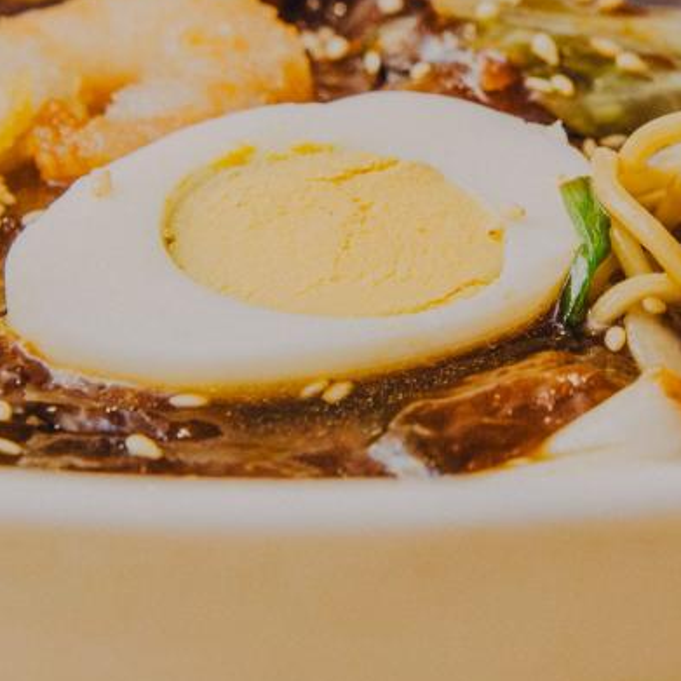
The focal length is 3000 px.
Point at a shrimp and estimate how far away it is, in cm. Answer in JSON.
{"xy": [94, 75], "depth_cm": 32.9}
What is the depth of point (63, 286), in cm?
28.3
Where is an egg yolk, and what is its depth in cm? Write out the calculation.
Pixel: (330, 232)
Endpoints: (162, 218), (502, 248)
Apparent size = sqrt((502 - 162)^2 + (248 - 218)^2) = 341 px
Actual size: about 3.3 cm
Depth = focal length * actual size / apparent size = 3000 * 3.3 / 341 = 29.0 cm
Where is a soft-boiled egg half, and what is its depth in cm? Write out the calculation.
Pixel: (302, 248)
Endpoints: (7, 295), (586, 173)
Apparent size = sqrt((586 - 7)^2 + (295 - 173)^2) = 592 px
Actual size: about 5.7 cm
Depth = focal length * actual size / apparent size = 3000 * 5.7 / 592 = 28.9 cm
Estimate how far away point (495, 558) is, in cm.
20.7
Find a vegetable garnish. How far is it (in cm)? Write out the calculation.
Pixel: (586, 249)
Endpoints: (575, 326), (587, 180)
Apparent size = sqrt((587 - 575)^2 + (326 - 180)^2) = 146 px
Actual size: about 1.4 cm
Depth = focal length * actual size / apparent size = 3000 * 1.4 / 146 = 28.8 cm
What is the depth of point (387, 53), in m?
0.34
